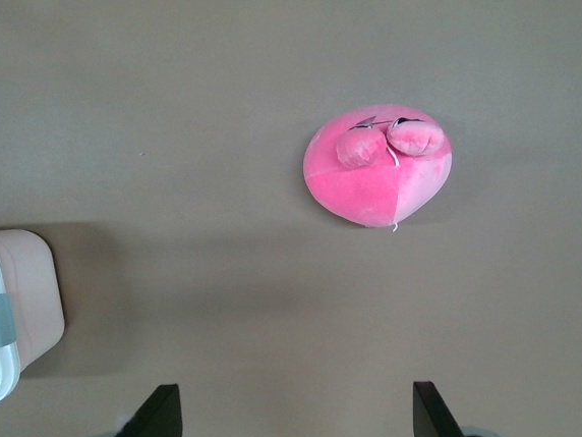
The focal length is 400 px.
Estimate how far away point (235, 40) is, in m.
0.552
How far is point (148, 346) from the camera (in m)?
0.644
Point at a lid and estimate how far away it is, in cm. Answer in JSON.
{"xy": [7, 359], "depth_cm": 49.0}
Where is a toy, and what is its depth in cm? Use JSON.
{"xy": [377, 160], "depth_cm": 43.0}
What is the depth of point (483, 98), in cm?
55.4
